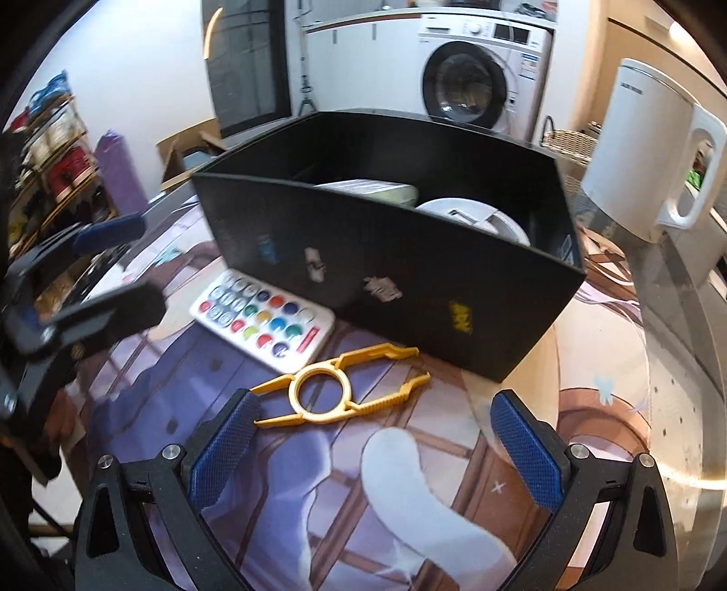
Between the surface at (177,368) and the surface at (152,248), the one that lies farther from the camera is the surface at (152,248).
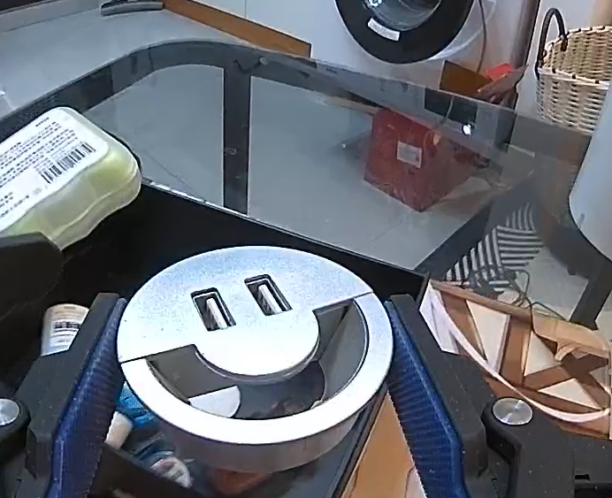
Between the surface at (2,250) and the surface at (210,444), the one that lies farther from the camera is the surface at (2,250).
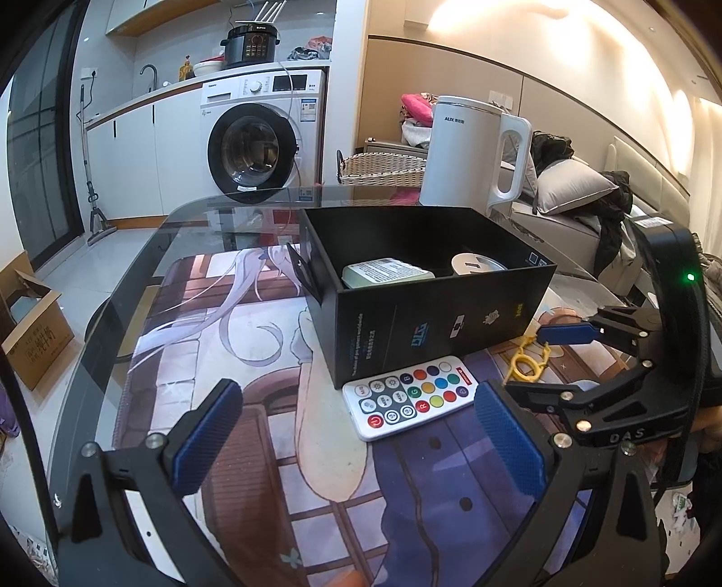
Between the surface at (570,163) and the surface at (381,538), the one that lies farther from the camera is the surface at (570,163).
